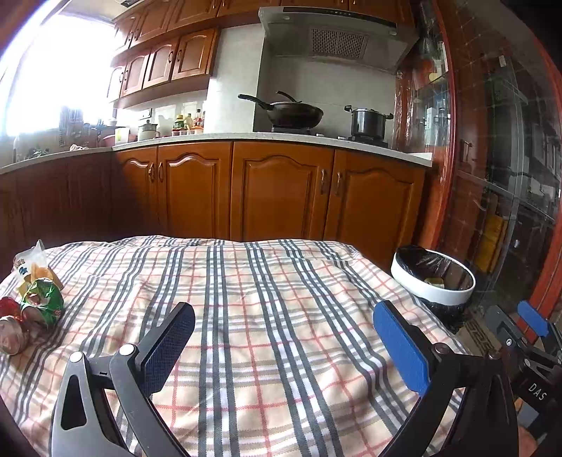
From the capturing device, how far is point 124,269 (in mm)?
328

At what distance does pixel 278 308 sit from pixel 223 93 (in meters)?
1.345

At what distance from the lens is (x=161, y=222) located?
112.2 cm

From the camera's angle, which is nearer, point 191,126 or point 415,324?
point 415,324

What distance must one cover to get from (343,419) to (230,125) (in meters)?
1.393

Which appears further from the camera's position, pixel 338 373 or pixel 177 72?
pixel 177 72

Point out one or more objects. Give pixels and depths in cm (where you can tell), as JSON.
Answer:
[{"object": "pot", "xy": [369, 123], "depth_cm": 98.8}, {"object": "green snack wrapper", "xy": [42, 299]}, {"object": "plaid tablecloth", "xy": [267, 281], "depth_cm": 35.1}, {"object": "yellow-and-white bag", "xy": [32, 267]}, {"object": "wok", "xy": [292, 113], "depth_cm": 100.5}]

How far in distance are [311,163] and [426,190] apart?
0.580m

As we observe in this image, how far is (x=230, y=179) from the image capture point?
990 millimetres

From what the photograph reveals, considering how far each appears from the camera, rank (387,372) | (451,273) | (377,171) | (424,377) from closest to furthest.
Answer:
(424,377), (387,372), (451,273), (377,171)

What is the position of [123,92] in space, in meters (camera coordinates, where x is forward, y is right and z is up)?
(1.100, -1.307, 1.210)

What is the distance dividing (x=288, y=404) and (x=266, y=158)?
934mm

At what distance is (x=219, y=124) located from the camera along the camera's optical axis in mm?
1178

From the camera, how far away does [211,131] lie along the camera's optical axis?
3.933ft

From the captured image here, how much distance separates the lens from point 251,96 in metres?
0.903

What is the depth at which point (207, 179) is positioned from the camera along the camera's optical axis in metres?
1.005

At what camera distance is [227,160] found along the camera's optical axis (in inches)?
37.76

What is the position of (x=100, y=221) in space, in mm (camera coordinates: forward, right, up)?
(1047, -1181, 127)
